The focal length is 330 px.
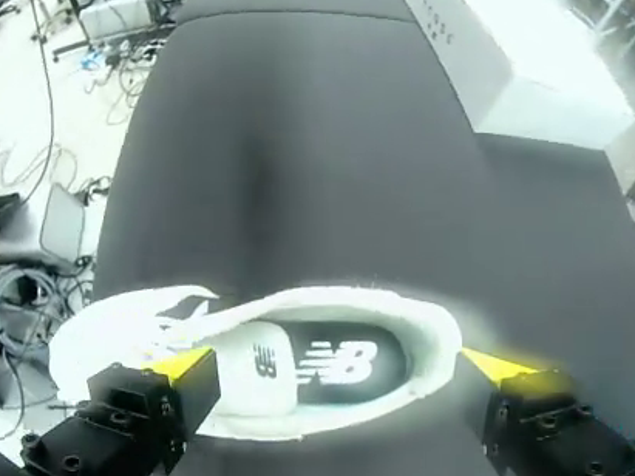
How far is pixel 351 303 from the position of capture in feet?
0.609

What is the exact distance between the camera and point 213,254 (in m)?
0.269

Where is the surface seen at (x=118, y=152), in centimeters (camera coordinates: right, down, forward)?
(-85.4, -35.9, 117.1)

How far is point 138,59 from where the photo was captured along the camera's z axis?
53.59 inches

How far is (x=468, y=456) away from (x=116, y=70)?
1.992m

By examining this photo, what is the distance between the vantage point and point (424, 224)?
0.967 feet

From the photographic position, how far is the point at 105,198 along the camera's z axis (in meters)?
1.076

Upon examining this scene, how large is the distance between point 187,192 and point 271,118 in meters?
0.116

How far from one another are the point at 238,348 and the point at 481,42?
0.392 m

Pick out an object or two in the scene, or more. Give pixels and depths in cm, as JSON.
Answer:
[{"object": "white box", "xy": [512, 62], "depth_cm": 26.0}, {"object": "shoe", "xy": [306, 362], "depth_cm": 19.9}]

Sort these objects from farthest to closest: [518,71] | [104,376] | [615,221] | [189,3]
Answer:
1. [189,3]
2. [615,221]
3. [518,71]
4. [104,376]

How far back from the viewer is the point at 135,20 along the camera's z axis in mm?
1290

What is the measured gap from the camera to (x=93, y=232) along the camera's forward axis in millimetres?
925

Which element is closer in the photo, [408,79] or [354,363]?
[354,363]

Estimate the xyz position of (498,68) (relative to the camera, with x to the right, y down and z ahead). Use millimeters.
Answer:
(192, -184, 279)

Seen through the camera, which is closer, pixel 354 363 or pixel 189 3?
pixel 354 363

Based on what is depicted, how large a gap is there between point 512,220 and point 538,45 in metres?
0.240

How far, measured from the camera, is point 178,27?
38.7 cm
